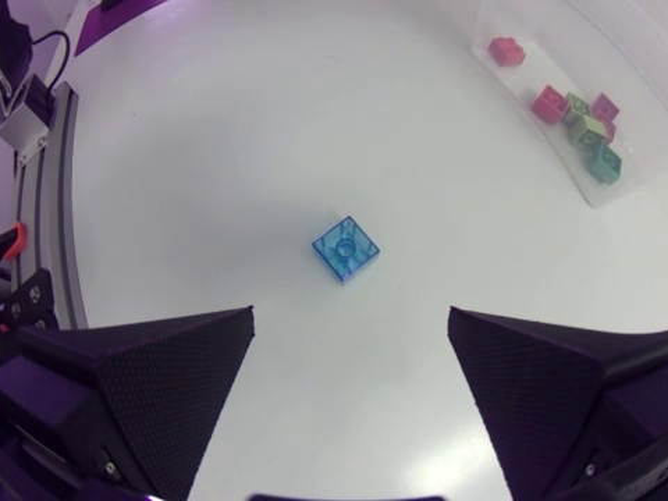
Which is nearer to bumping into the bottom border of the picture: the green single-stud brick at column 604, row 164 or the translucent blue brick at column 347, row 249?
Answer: the translucent blue brick
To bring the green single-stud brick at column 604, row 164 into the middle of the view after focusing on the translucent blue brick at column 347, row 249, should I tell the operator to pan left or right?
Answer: right
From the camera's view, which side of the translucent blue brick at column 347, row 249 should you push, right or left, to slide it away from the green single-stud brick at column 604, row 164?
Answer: right
